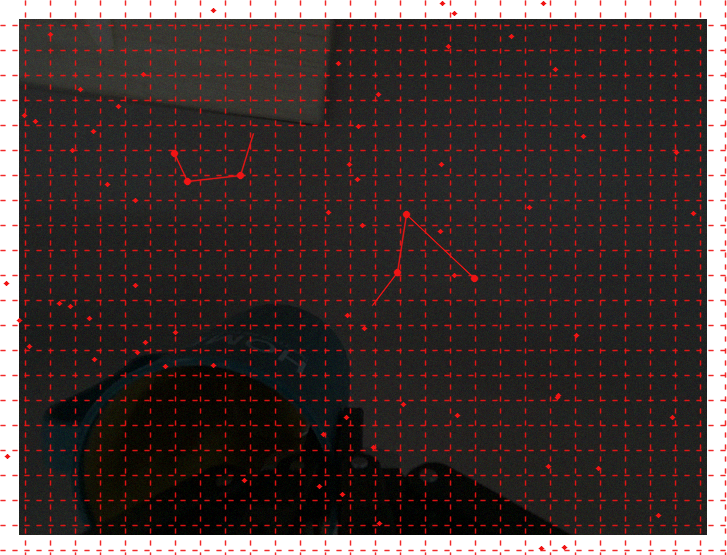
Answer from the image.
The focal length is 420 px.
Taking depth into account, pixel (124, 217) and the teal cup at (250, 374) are 0.301 meters apart.
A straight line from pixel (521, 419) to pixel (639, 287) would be 0.166 meters long.
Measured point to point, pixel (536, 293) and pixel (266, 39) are 0.310 meters apart.
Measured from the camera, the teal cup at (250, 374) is 0.121 meters away.
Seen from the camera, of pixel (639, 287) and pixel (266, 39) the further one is pixel (639, 287).
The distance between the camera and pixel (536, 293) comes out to 0.379 meters.
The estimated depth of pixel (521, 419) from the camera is 0.404 meters.
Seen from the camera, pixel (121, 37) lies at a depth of 0.313 meters.
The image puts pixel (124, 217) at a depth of 0.354 meters.
